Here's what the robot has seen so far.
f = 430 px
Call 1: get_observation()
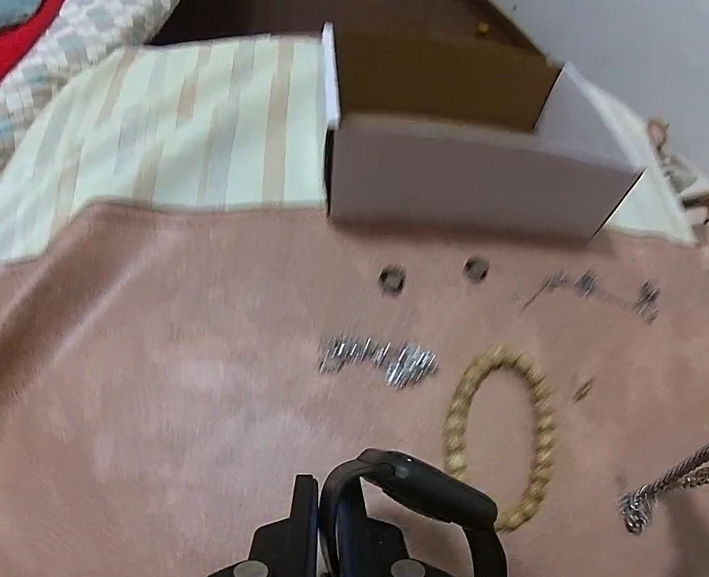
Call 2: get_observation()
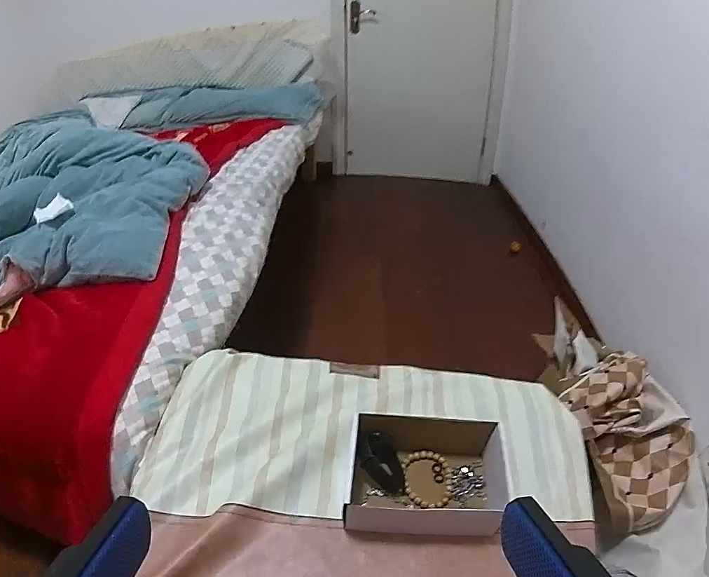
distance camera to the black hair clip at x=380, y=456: 492 mm.
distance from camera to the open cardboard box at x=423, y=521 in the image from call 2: 395 mm.
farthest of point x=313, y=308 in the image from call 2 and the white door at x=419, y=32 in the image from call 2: The white door at x=419, y=32 in the image from call 2.
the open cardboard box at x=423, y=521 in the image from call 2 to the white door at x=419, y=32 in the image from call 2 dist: 2266 mm.
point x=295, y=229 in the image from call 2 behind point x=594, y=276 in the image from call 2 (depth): 553 mm.
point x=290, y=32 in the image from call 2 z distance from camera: 1883 mm.
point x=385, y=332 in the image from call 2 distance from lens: 1371 mm.
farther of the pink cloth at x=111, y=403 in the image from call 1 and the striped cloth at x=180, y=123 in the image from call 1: The striped cloth.
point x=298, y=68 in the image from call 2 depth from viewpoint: 1953 mm.
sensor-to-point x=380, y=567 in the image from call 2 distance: 385 mm.
